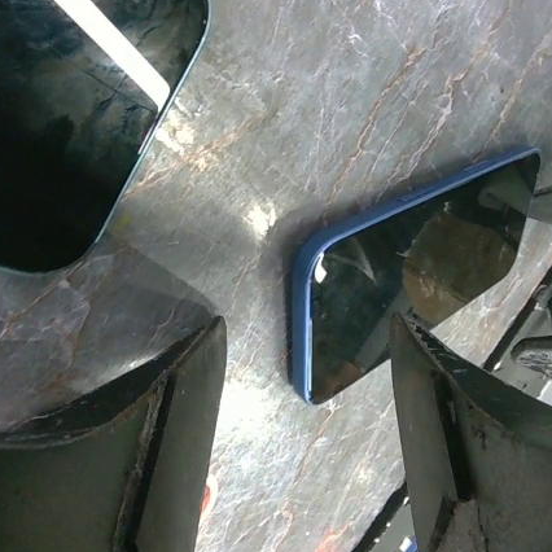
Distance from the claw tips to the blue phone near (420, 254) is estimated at 0.067 m.
